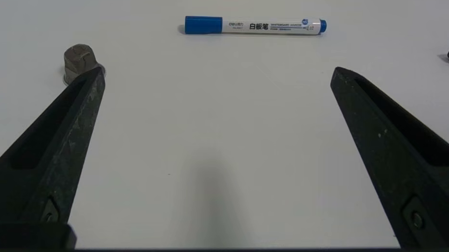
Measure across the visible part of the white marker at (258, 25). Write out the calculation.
Real size: about 14.3 cm
Edges: (185, 25), (326, 26)
Size in pixels = sqrt((326 - 185)^2 + (26 - 25)^2) = 141 px
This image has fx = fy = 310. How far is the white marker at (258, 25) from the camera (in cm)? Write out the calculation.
Distance from the camera = focal length * real size / size in pixels = 310 * 14.3 / 141 = 31.4 cm
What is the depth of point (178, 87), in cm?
26.1
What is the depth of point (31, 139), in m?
0.084
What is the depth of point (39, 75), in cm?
27.5
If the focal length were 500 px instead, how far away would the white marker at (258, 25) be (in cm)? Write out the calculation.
Distance from the camera = focal length * real size / size in pixels = 500 * 14.3 / 141 = 50.7 cm
